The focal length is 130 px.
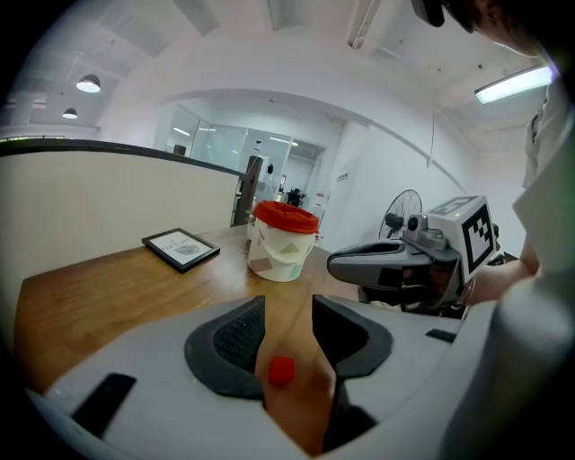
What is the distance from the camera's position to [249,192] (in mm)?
1624

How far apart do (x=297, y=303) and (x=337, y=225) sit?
61.41 inches

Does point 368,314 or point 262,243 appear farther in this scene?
point 262,243

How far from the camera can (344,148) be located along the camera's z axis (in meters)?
2.36

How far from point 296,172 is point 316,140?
1.11 meters

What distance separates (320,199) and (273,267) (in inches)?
100.40

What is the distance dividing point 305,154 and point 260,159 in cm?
269.9

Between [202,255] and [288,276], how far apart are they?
0.25 metres

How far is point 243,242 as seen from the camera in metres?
0.54

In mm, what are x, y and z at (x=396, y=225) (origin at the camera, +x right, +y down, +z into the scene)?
(1210, -54, 1270)

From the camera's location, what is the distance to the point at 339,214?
1759 millimetres

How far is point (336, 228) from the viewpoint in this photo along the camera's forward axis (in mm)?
1718

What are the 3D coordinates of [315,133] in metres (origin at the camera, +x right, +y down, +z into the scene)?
(0.719, -2.449, 2.983)

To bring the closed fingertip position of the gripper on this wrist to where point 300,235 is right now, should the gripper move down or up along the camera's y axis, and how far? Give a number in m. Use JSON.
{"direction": "up", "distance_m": 0.039}

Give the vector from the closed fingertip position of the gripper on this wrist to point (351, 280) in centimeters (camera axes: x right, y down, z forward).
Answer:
(5.9, 0.0, 2.0)

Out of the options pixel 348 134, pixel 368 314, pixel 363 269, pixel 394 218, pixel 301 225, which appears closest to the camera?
pixel 368 314

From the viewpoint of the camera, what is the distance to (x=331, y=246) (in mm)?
1735

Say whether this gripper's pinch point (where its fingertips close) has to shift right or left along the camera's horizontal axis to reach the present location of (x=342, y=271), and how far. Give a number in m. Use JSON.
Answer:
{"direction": "right", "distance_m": 0.051}

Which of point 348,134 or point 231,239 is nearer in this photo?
point 231,239

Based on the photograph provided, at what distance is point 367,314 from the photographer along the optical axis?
0.07m

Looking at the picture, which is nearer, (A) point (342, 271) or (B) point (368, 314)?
(B) point (368, 314)

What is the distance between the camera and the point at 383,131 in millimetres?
1292

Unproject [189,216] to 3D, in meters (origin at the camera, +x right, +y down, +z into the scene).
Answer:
(-0.517, -0.068, 0.624)

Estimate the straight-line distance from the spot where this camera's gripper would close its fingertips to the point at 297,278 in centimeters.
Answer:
31.5

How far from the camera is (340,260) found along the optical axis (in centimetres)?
13.7

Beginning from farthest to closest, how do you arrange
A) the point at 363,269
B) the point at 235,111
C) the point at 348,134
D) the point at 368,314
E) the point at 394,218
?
the point at 235,111 > the point at 348,134 > the point at 394,218 > the point at 363,269 > the point at 368,314

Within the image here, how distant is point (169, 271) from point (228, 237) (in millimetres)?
282
